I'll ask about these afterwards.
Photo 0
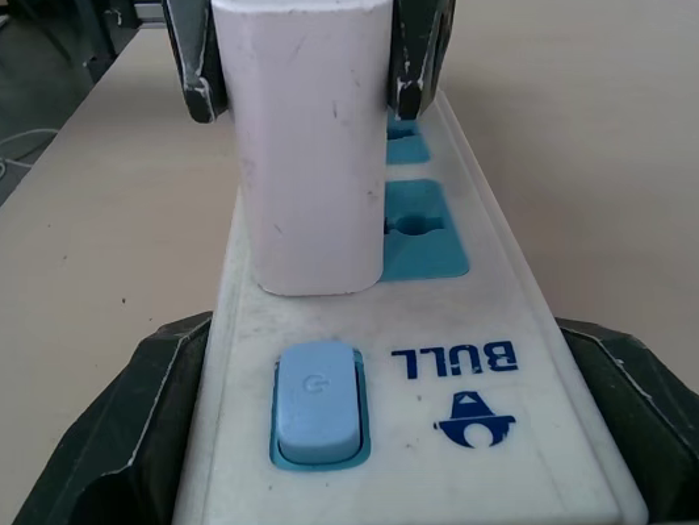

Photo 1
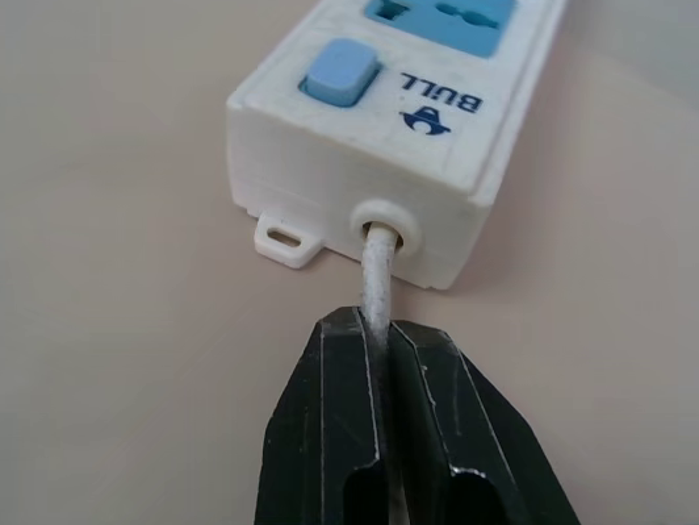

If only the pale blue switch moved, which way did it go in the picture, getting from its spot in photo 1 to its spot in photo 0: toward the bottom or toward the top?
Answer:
Toward the bottom.
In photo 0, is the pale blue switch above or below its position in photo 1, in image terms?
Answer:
Below.
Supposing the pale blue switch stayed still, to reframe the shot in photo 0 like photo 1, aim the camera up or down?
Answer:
Down.
